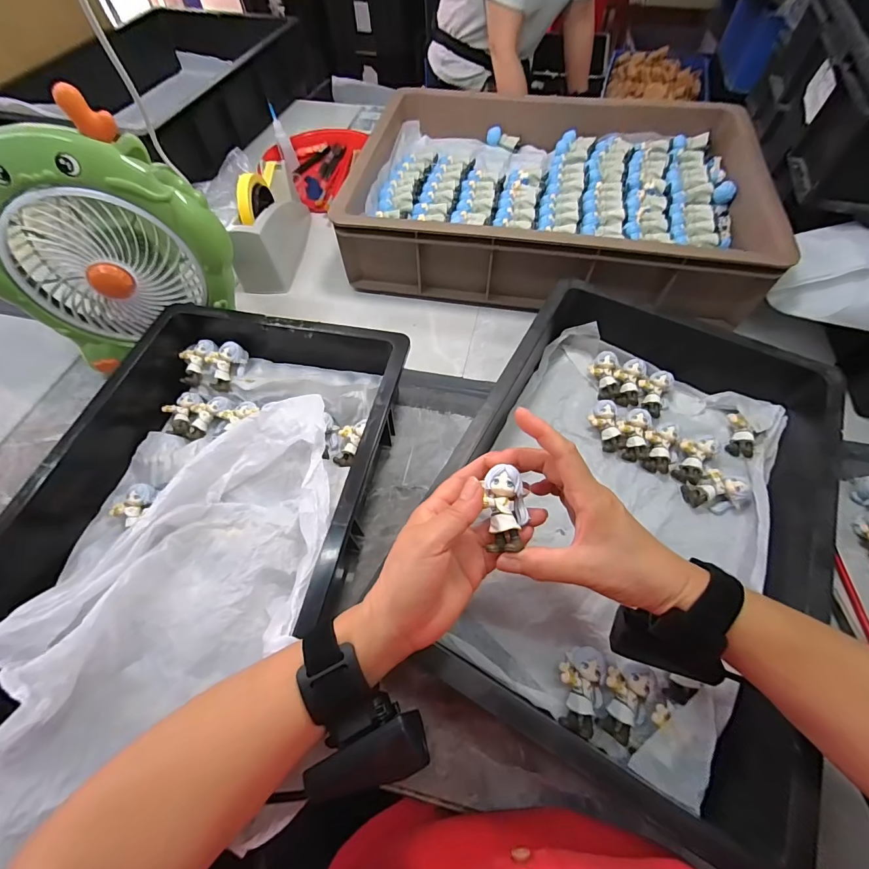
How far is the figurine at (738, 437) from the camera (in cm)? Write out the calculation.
Edge pixels: (738, 411), (737, 457)
Real size ~ 5.3 cm
Apparent size = sqrt((738 - 737)**2 + (457 - 411)**2) = 46 px
Focal length ~ 390 px
Distance = focal length * real size / apparent size = 390 * 5.3 / 46 = 44.9 cm
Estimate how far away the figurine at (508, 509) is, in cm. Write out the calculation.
Edge pixels: (502, 463), (510, 552)
Real size ~ 6.4 cm
Apparent size = sqrt((510 - 502)**2 + (552 - 463)**2) = 89 px
Distance = focal length * real size / apparent size = 390 * 6.4 / 89 = 28.0 cm
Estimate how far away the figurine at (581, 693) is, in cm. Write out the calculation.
Edge pixels: (585, 646), (585, 740)
Real size ~ 7.8 cm
Apparent size = 740 - 646 = 94 px
Distance = focal length * real size / apparent size = 390 * 7.8 / 94 = 32.4 cm
